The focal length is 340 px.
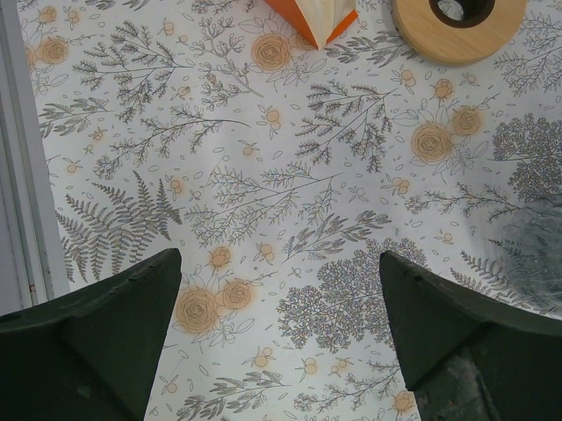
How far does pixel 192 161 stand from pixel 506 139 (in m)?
0.308

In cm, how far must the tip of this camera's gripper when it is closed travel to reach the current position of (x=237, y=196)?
19.3

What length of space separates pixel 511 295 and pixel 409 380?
10.87 inches

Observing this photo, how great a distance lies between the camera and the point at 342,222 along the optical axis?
33.1cm

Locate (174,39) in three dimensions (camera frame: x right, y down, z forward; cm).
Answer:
(-10.9, -17.6, 34.4)

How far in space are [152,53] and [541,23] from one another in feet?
1.282

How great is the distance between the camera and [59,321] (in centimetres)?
7.0

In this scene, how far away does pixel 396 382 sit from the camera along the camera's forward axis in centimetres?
32.1

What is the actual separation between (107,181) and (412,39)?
323 millimetres

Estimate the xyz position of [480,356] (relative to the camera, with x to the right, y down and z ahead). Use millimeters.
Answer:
(43, 31, 73)

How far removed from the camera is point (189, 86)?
34.1 centimetres

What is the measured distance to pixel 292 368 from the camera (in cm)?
32.4

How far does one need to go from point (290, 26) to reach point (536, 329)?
35.1 cm

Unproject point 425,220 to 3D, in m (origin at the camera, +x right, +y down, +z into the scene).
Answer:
(0.138, 0.007, 0.329)

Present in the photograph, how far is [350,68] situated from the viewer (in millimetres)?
339

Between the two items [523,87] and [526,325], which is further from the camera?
[523,87]

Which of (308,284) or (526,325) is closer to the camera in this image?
(526,325)

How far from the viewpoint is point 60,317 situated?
7.4 cm

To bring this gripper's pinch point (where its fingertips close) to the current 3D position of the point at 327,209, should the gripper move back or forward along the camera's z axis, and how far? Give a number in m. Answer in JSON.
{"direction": "forward", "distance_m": 0.183}

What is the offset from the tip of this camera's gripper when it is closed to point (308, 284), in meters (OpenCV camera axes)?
(0.027, 0.049, 0.179)

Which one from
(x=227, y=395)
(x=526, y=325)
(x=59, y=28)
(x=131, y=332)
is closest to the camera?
(x=526, y=325)

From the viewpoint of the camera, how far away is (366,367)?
32.3 cm

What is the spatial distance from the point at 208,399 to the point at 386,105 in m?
0.333

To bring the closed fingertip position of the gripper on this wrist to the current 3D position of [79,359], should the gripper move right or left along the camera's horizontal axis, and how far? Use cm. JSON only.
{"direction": "left", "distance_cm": 4.3}

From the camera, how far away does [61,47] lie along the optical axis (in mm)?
346

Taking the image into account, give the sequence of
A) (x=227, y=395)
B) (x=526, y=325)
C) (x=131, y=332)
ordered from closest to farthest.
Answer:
1. (x=526, y=325)
2. (x=131, y=332)
3. (x=227, y=395)

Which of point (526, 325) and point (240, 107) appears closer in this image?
point (526, 325)
